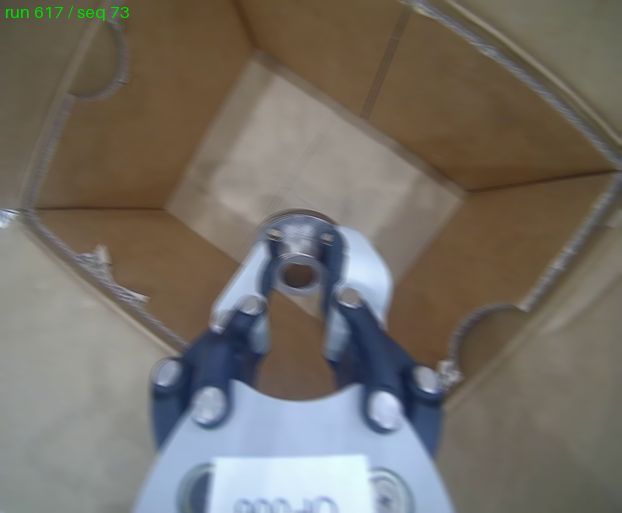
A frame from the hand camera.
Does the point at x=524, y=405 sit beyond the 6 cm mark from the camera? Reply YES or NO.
YES

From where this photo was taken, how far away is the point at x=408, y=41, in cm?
12.3

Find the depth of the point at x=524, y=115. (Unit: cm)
11.6

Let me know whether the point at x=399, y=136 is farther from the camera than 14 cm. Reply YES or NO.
YES

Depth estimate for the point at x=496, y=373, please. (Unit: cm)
12.0

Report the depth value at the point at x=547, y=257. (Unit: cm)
12.3

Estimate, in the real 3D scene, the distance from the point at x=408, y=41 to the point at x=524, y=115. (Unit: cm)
7.7

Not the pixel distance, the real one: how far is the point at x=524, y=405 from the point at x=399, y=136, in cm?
23.4

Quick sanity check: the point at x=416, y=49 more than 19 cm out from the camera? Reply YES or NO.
NO

